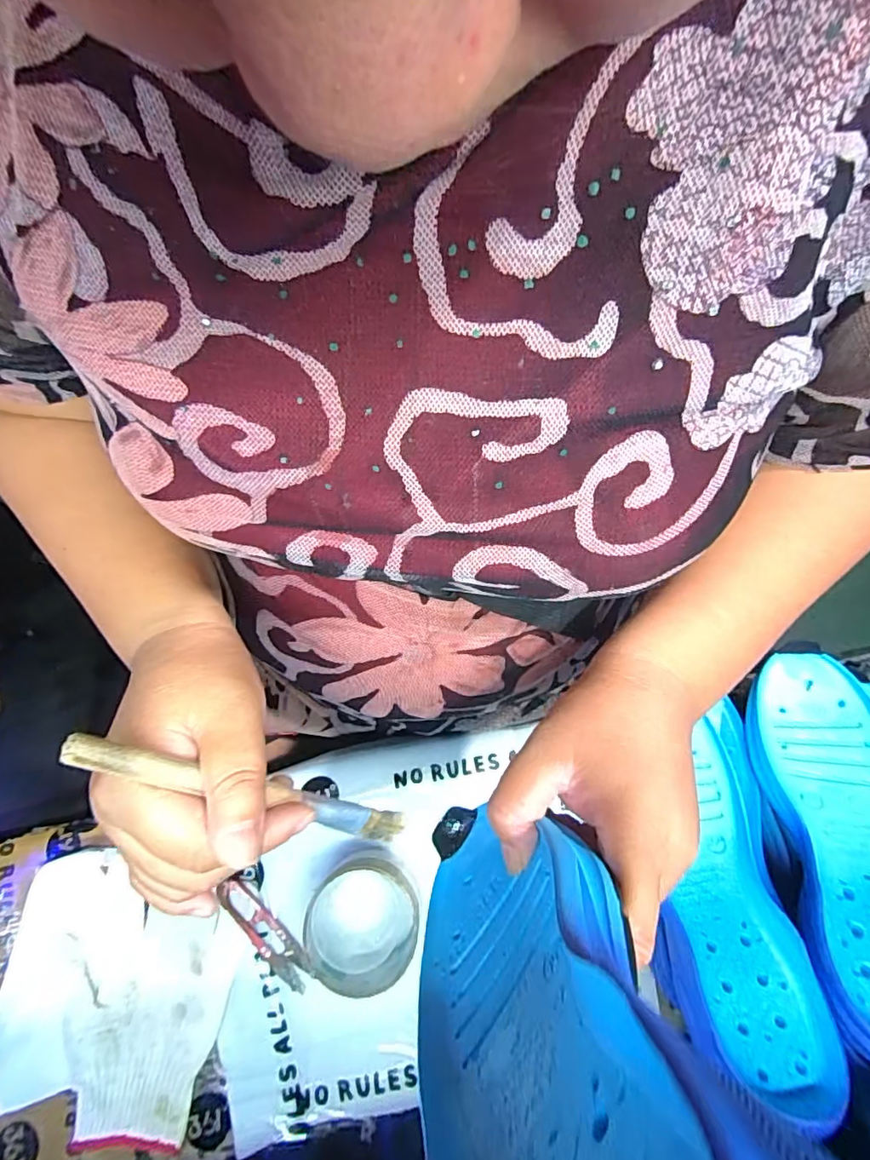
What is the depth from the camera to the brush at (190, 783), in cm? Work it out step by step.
Edge pixels: (63, 744), (404, 828)
Actual size across the view ~ 14.6 cm
Apparent size = sqrt((404 - 63)**2 + (828 - 744)**2) = 351 px
Focal length ~ 520 px
Distance = focal length * actual size / apparent size = 520 * 14.6 / 351 = 21.6 cm
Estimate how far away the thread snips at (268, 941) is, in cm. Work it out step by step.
Edge pixels: (221, 884), (304, 990)
Actual size across the view ~ 10.8 cm
Apparent size = sqrt((304 - 221)**2 + (990 - 884)**2) = 135 px
Distance = focal length * actual size / apparent size = 520 * 10.8 / 135 = 41.6 cm
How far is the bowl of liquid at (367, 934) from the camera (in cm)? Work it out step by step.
Edge pixels: (361, 855), (361, 999)
Actual size across the view ~ 11.0 cm
Apparent size = 999 - 855 = 144 px
Distance = focal length * actual size / apparent size = 520 * 11.0 / 144 = 39.7 cm
